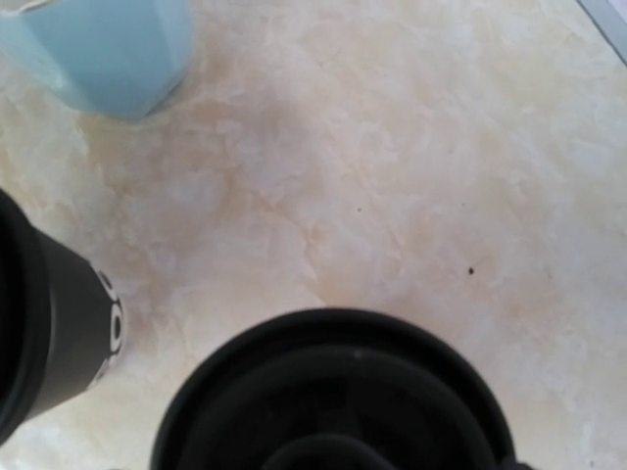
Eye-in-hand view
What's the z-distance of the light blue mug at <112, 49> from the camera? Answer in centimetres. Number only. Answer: 17.0
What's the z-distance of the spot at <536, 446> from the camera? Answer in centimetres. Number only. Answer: 21.3
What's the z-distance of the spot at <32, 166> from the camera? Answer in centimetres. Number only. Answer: 23.8
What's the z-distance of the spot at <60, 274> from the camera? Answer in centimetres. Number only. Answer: 14.1
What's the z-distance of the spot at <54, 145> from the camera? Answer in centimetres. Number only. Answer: 24.0
